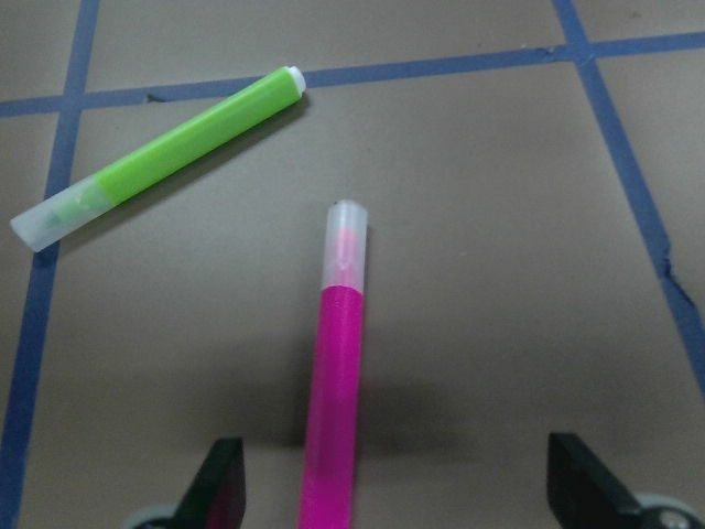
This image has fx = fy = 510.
1. Depth reading at the pink pen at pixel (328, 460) in inches? Reply in plain English.
The pink pen is at a depth of 6.3 inches.
2. Does aligning the hand with the pink pen involve moving right?
nope
